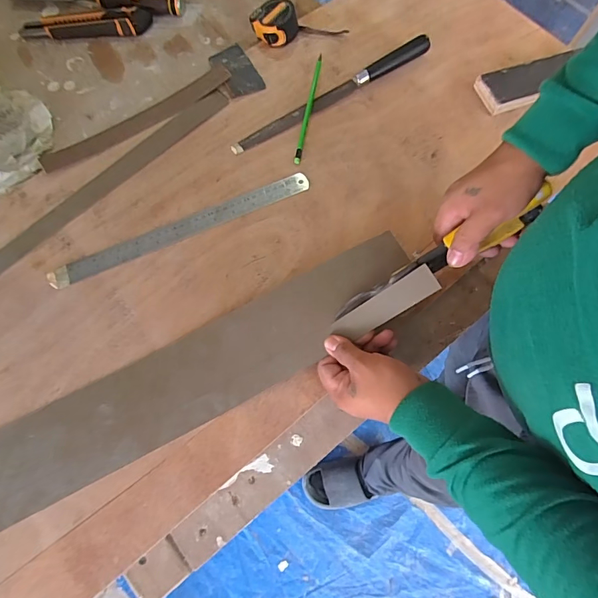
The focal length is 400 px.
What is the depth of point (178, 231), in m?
0.507
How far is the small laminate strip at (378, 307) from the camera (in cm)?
41.9
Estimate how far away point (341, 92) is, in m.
0.552
